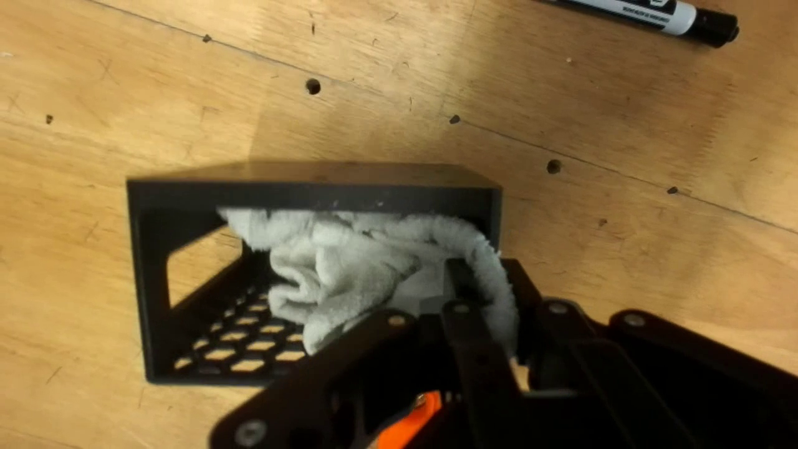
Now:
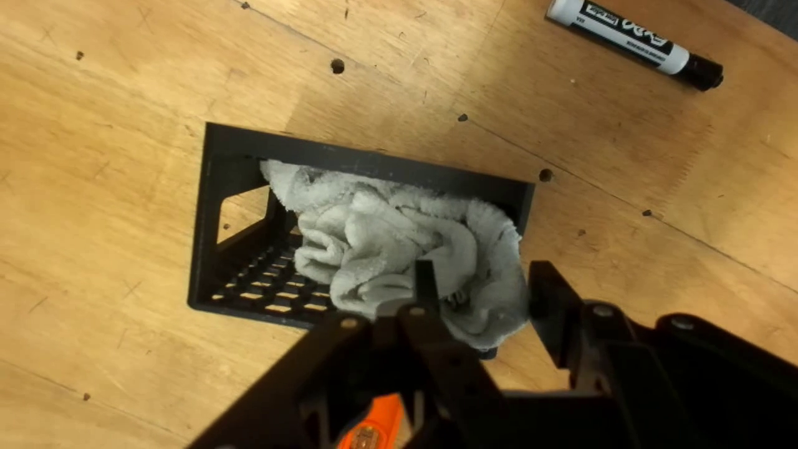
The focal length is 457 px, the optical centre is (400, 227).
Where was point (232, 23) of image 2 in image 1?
[196, 59]
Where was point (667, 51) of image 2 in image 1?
[670, 10]
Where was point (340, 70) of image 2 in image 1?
[316, 90]
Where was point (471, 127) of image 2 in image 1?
[465, 128]
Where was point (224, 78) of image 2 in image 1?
[198, 118]
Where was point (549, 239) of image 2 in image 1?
[568, 234]
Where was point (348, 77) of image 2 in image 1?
[326, 95]
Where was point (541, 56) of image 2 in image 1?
[530, 39]
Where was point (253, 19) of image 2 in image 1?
[217, 52]
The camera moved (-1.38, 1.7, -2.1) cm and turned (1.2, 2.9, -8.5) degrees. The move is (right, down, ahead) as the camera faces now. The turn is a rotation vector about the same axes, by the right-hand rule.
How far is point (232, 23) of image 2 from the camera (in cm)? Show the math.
Match in image 1: (196, 59)
Lens distortion: small
With the camera's turn undone = (196, 59) rotated by (-1.2, -2.9, 8.5) degrees = (197, 36)
Disparity in x = 197 - 232 = -35 px
Pixels from centre = 197 - 400 = -203 px
Depth = (focal length * move right - pixels from centre * move ahead) / disparity = (457 * (-1.38) - (-203) * (-2.1)) / (-35) = (-630.66 - 426.3) / (-35) = -1056.96 / (-35) = 30.2 cm
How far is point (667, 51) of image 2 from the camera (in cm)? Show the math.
Match in image 1: (670, 10)
Lens distortion: small
With the camera's turn undone = (670, 10) rotated by (-1.2, -2.9, 8.5) degrees = (665, 67)
Disparity in y = 67 - 51 = 16 px
Pixels from centre = 67 - 227 = -160 px
Depth = (focal length * move down - pixels from centre * move ahead) / disparity = (457 * 1.7 - (-160) * (-2.1)) / 16 = (776.9 - 336) / 16 = 440.9 / 16 = 27.6 cm
